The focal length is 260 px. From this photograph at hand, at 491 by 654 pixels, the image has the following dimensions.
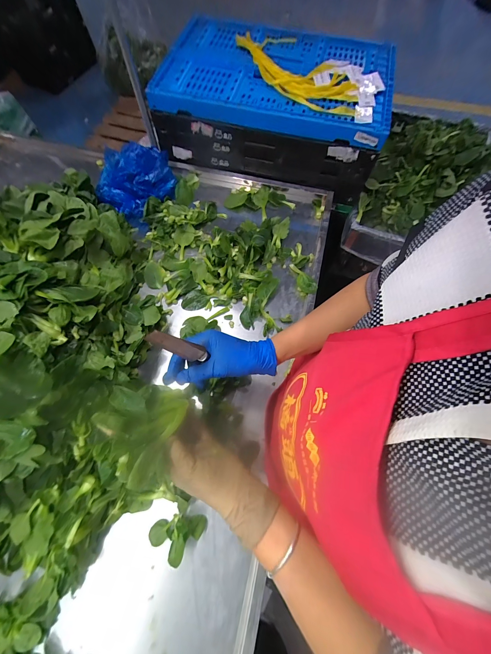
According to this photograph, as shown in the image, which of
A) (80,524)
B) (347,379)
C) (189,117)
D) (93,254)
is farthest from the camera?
(189,117)

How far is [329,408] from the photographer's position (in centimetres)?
24.9

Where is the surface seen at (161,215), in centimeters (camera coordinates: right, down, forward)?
(-22.1, -29.4, 68.2)

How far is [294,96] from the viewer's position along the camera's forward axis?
59.2 cm

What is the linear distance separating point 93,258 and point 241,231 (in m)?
0.331

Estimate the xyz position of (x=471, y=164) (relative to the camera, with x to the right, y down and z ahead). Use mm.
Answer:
(574, -413, 657)

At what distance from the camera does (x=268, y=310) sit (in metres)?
0.615

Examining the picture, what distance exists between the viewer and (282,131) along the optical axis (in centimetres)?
60.5

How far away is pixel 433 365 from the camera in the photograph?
7.10 inches

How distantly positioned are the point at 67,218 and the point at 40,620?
0.696 metres

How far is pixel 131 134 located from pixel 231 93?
1352 millimetres

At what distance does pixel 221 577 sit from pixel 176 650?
0.113m

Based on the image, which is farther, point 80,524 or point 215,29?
point 215,29

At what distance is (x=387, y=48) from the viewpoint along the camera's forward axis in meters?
0.610

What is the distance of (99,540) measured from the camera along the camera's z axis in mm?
455

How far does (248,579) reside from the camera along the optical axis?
1.410ft

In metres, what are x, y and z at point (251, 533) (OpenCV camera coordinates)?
(0.007, 0.241, 0.303)

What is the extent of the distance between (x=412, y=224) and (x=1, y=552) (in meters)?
1.132

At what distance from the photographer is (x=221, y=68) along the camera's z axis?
0.651m

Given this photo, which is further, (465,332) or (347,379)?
(347,379)

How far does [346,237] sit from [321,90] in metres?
0.339

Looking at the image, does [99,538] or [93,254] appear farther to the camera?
[93,254]

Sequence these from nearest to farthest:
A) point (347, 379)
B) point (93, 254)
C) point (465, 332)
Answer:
point (465, 332) → point (347, 379) → point (93, 254)
